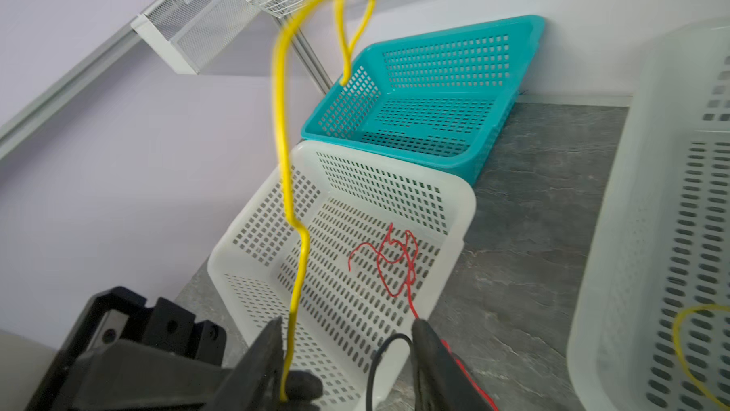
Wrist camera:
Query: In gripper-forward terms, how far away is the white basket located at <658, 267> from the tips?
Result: 12.0 cm
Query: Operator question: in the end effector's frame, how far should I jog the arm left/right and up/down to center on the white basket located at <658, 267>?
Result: 28.3 cm to the right and 8.9 cm down
